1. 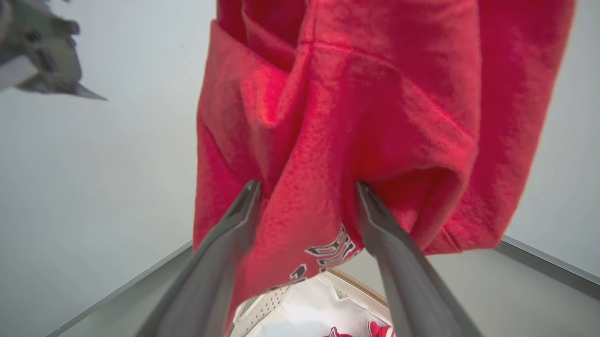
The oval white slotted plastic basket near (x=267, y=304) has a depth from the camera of 17.3 inches.
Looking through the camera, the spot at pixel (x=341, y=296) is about 16.5 inches away.
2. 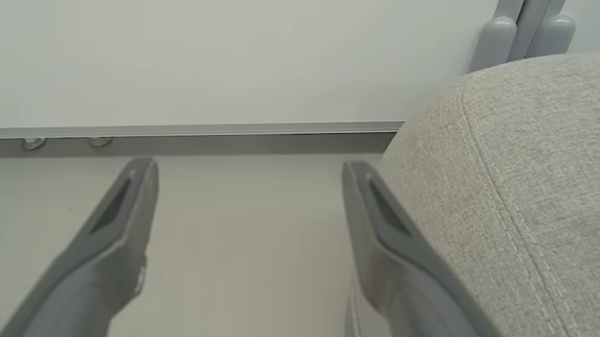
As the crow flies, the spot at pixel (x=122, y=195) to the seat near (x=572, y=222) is 8.0 inches.
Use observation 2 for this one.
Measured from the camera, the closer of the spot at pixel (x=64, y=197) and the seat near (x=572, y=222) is the seat near (x=572, y=222).
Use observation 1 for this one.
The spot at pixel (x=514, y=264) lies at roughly 22.5 inches from the camera.
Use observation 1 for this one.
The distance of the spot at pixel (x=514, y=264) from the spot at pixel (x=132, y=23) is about 38.0 inches.
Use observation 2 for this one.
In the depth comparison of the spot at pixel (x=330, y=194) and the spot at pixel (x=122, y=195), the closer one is the spot at pixel (x=122, y=195).
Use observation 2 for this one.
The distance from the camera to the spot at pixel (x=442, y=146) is 11.6 inches.
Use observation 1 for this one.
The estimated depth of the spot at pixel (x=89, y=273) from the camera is 17.3 inches.
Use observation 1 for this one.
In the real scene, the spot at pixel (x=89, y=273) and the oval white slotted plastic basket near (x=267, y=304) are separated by 14.2 inches, point to point.
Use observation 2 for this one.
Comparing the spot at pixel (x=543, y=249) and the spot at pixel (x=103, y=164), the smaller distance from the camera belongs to the spot at pixel (x=543, y=249).
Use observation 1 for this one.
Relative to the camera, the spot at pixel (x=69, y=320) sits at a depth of 17.5 inches.
